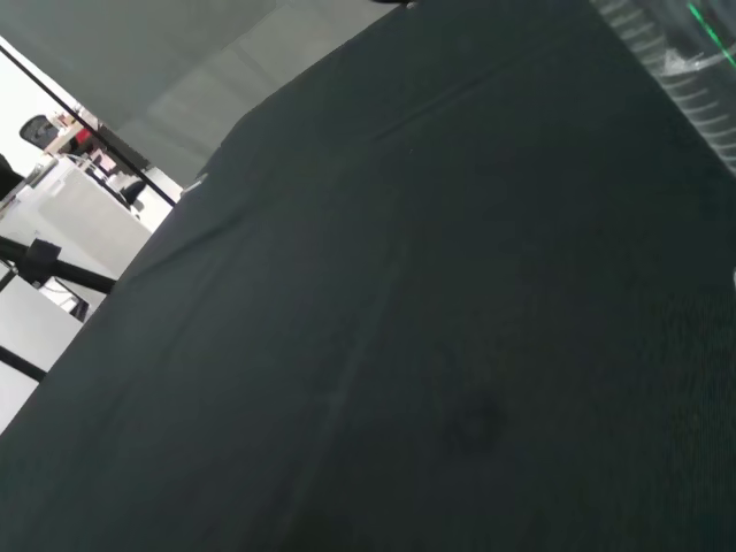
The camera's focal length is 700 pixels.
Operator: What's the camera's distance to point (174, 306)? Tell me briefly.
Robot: It's roughly 0.575 m from the lens.
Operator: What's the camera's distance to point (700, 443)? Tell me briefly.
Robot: It's roughly 0.189 m from the lens.
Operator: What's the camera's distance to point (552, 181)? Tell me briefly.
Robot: It's roughly 0.326 m from the lens.
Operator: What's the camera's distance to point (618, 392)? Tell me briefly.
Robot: It's roughly 0.218 m from the lens.
